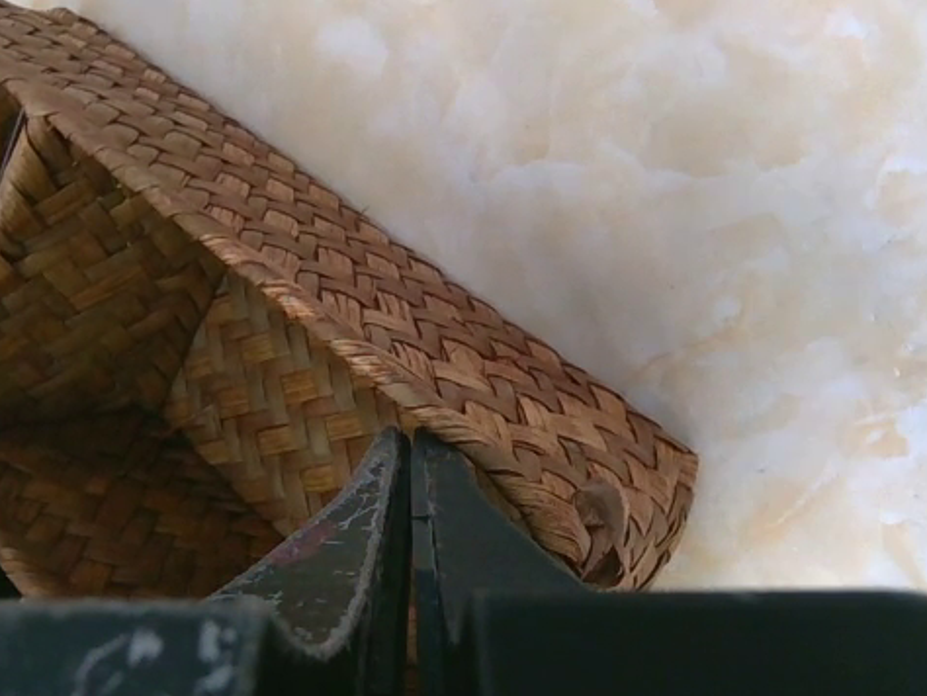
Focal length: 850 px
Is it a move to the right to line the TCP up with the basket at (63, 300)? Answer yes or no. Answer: no
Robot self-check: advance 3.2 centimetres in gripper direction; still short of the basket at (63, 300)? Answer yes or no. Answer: yes
